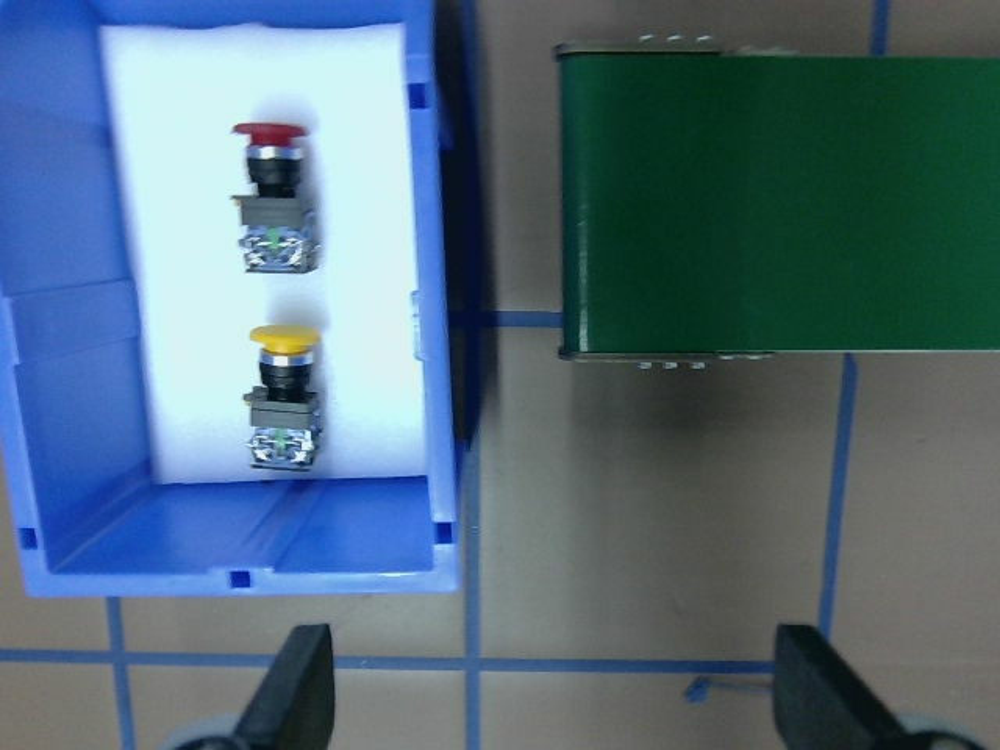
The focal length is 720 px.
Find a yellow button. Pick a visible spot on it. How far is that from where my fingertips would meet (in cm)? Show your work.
Where the fingertips would meet: pixel (560, 637), depth ≈ 16.0 cm
Yellow button: pixel (283, 339), depth ≈ 39.2 cm
Ahead = object depth - fingertip depth = 39.2 - 16.0 = 23.2 cm
Right of the fingertips ≈ -13.2 cm
Down from the fingertips ≈ -7.8 cm
Total distance = sqrt(ahead^2 + right^2 + down^2) = sqrt(23.2^2 + (-13.2)^2 + (-7.8)^2) = 27.8 cm
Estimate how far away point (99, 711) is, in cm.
50.1
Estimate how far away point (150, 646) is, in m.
0.491
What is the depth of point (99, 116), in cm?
38.5
